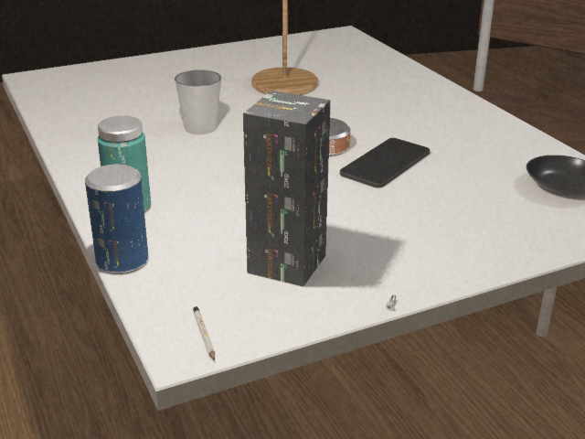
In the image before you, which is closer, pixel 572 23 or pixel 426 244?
pixel 426 244

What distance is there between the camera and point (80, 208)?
1157 millimetres

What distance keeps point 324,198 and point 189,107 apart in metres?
0.436

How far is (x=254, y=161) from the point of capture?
933 mm

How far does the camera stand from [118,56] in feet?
12.113

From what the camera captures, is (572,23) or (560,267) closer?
(560,267)

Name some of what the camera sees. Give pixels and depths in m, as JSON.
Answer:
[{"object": "phone", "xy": [385, 162], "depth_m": 1.271}, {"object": "box", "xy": [286, 186], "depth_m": 0.932}]

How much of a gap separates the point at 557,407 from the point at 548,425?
0.222ft

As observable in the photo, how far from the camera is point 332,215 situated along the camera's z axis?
1.144 metres

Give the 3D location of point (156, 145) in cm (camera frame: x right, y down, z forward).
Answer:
(-22.2, -12.0, 133.8)

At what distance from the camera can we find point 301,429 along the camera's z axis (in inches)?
71.03

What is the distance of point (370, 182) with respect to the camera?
121.5 cm

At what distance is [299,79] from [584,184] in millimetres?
589

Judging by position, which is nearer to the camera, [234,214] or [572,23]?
[234,214]

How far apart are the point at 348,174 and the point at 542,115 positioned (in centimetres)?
111.2

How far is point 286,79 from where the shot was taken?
5.146 feet

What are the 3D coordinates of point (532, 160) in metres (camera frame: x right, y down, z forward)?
(0.364, -0.090, 1.244)

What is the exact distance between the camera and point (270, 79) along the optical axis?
5.144 feet
